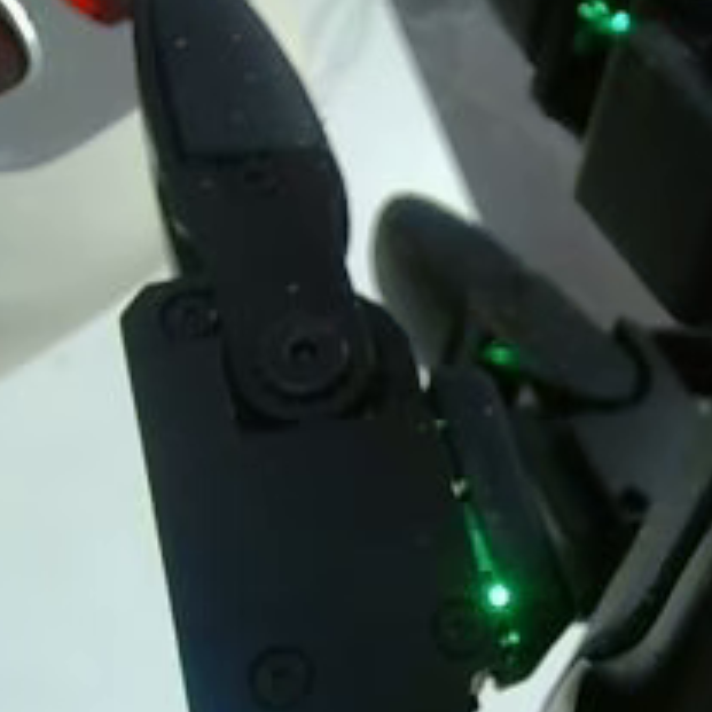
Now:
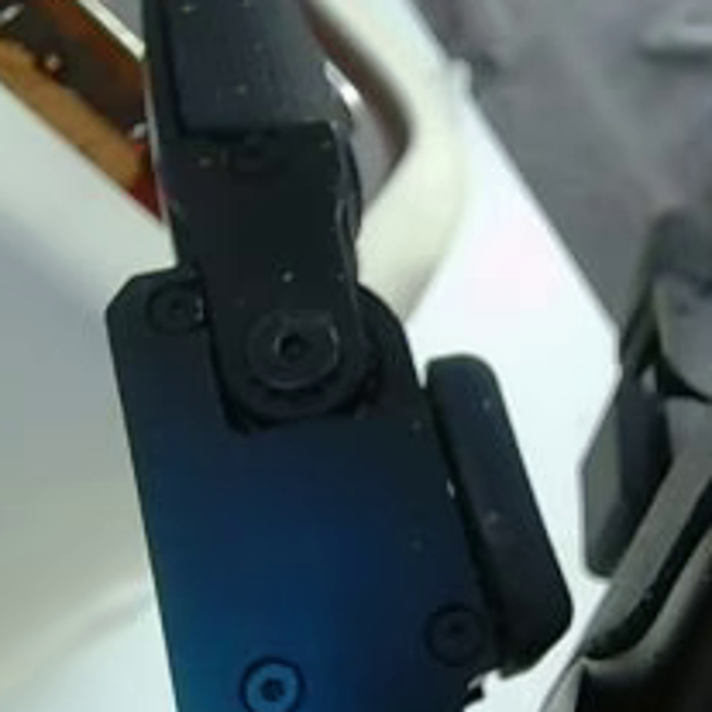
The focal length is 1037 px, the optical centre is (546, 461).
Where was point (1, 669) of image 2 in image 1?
out of view
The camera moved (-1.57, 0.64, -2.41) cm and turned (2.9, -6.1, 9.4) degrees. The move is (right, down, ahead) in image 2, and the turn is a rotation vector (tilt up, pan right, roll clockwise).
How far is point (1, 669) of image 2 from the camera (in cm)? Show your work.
Same point in image 1: out of view, so can't triangulate
Depth ~ 21.4 cm
